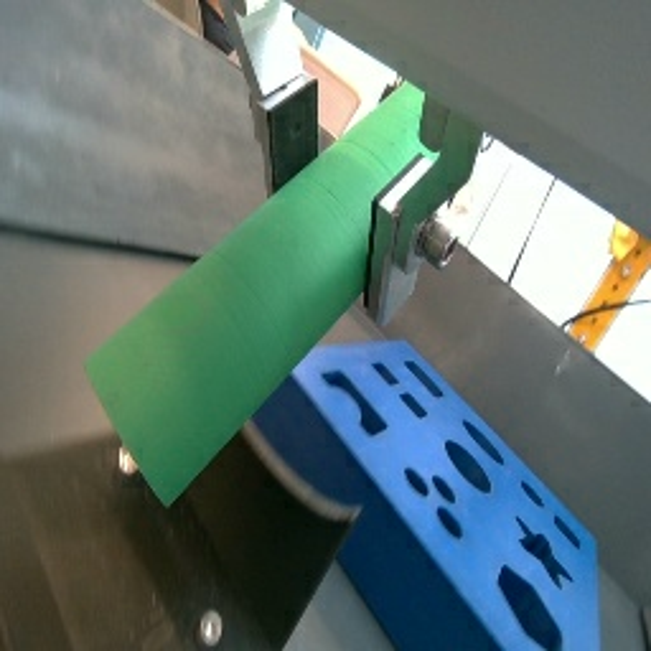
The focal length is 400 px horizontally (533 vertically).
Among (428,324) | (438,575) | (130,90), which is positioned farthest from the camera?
(428,324)

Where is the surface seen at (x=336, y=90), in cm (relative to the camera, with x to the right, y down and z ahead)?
(5.1, -47.6, 106.7)

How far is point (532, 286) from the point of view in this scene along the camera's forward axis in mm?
947

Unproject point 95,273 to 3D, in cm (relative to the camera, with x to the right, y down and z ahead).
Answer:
(-17.8, -3.1, 31.5)

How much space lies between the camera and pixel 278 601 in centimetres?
17.8

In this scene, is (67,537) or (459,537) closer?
(67,537)

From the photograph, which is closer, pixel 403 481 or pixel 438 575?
pixel 438 575

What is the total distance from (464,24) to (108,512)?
0.648ft

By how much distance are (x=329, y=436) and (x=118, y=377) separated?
16.4 cm

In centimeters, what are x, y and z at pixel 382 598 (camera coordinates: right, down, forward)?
(3.8, 12.0, 23.0)

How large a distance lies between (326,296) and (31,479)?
0.494ft

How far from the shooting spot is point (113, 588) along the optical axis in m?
0.161

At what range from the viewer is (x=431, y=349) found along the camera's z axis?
565 millimetres

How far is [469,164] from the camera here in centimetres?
9.6

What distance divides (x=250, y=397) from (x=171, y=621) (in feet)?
0.334

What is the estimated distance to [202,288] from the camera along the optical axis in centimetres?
11.3

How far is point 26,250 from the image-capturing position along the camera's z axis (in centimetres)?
28.9

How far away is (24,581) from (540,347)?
538 mm

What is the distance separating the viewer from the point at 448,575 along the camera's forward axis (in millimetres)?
209

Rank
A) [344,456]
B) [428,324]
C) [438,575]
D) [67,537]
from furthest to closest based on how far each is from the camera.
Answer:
[428,324]
[344,456]
[438,575]
[67,537]

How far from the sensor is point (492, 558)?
0.243 m

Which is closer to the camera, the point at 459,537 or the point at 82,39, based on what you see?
the point at 459,537

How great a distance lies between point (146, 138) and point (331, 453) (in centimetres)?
30.1
